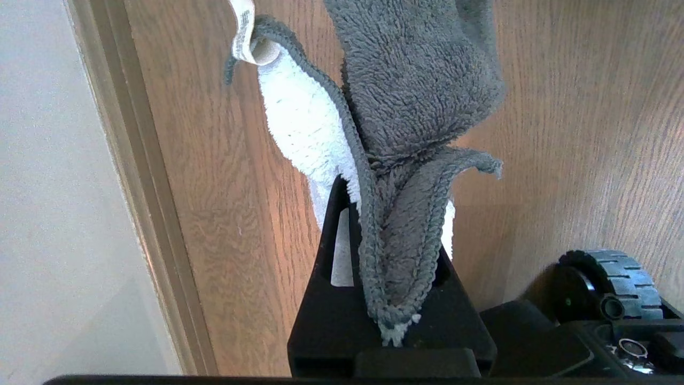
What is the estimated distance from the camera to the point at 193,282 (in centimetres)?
56.3

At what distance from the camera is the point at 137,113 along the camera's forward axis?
0.425 metres

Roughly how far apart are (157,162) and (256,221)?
15.4cm

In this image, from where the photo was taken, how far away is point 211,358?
0.624 metres

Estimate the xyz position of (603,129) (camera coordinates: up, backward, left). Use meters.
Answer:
(0.088, -0.441, -0.334)

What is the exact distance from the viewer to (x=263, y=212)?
20.03 inches

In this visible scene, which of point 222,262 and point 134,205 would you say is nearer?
point 134,205

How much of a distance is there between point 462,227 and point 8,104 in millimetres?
512

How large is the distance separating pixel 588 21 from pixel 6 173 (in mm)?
604

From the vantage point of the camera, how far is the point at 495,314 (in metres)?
0.500

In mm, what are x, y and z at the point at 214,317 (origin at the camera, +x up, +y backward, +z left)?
(-206, -595, 221)

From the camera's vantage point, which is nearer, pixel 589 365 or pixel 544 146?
pixel 589 365

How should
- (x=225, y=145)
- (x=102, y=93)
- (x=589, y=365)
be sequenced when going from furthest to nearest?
(x=225, y=145) > (x=102, y=93) > (x=589, y=365)

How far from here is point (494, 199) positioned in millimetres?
479

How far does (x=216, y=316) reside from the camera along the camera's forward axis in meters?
0.595

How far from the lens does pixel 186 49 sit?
16.31 inches

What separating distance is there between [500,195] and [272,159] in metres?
0.316
